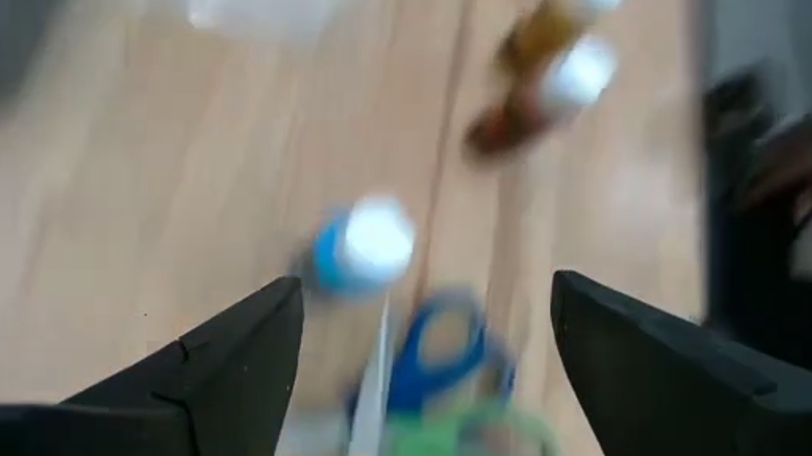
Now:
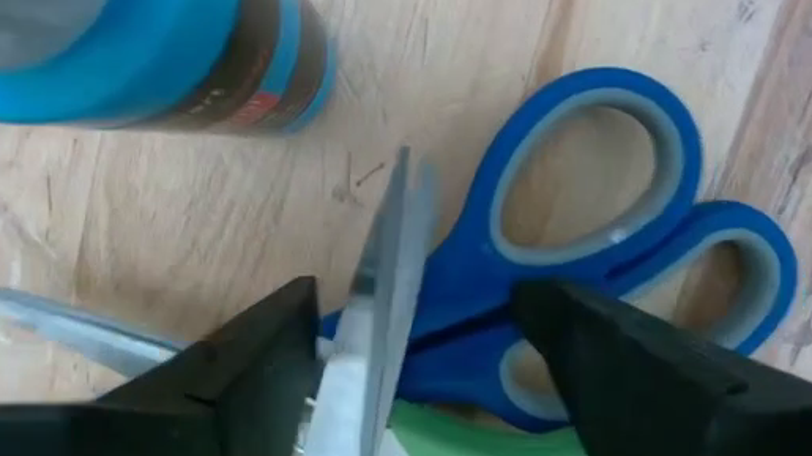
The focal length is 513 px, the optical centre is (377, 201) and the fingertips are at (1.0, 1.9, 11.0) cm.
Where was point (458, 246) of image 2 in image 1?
[405, 360]
